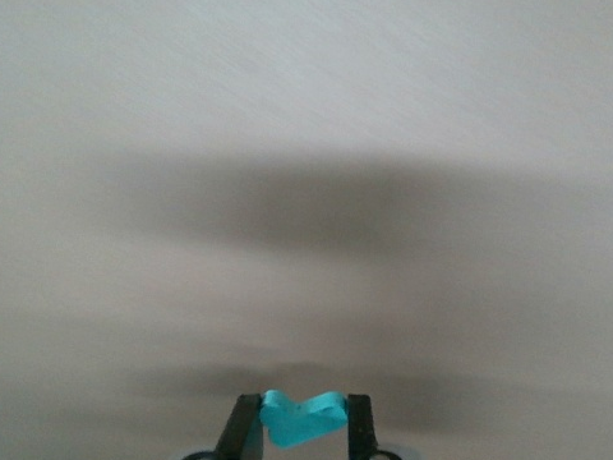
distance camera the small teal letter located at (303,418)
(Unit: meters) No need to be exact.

0.15 m

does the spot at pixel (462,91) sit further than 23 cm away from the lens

no

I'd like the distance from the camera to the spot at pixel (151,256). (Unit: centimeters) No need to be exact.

19 cm

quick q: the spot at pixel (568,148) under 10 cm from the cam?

no

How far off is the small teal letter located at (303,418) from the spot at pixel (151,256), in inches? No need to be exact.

3 in

